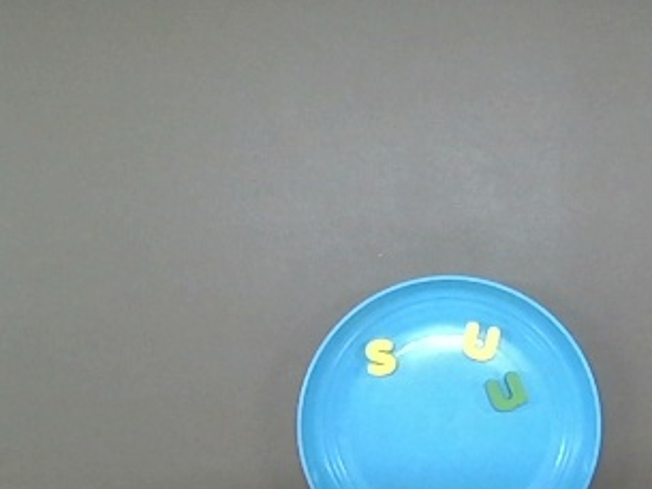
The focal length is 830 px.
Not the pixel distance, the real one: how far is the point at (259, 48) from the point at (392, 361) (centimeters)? roughly 23 cm
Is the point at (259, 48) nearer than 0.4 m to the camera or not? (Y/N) N
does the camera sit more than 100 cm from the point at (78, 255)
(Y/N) N
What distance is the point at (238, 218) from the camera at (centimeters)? Roughly 58 cm from the viewpoint.
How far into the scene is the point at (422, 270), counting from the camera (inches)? The depth is 22 in.
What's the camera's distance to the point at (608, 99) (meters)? 0.55 m from the camera.
